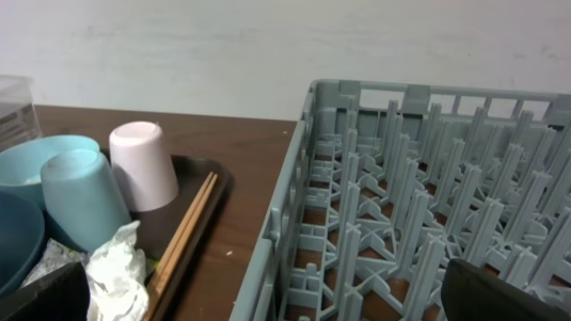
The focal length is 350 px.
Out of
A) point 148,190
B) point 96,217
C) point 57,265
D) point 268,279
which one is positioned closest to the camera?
point 268,279

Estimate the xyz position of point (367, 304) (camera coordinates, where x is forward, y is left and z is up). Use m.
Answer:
(0.283, -0.066, -0.117)

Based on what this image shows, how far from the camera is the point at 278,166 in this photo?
1.578ft

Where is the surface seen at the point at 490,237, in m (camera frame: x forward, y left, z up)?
(0.287, -0.165, -0.062)

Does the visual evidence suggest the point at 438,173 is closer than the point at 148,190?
No

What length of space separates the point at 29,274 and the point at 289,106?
1.500 feet

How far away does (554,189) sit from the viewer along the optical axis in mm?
370

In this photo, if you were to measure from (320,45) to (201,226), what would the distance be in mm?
356

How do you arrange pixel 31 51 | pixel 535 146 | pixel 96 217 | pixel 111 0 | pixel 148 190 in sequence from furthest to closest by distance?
1. pixel 31 51
2. pixel 111 0
3. pixel 535 146
4. pixel 148 190
5. pixel 96 217

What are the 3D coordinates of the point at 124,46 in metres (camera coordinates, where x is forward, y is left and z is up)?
(0.591, 0.282, 0.200)

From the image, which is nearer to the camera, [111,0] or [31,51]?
[111,0]

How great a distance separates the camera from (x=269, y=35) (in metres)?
0.560

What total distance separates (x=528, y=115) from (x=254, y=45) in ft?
1.294

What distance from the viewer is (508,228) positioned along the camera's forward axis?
0.348 meters

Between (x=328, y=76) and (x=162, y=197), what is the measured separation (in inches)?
13.51

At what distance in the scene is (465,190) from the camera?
334 millimetres

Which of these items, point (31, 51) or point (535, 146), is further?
point (31, 51)

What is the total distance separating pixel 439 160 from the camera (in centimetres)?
45.8

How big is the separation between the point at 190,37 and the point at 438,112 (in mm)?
402

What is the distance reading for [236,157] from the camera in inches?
19.77

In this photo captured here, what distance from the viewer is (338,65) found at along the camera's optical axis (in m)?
0.571

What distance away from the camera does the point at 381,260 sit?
0.308 m

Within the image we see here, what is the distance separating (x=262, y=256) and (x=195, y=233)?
0.169m
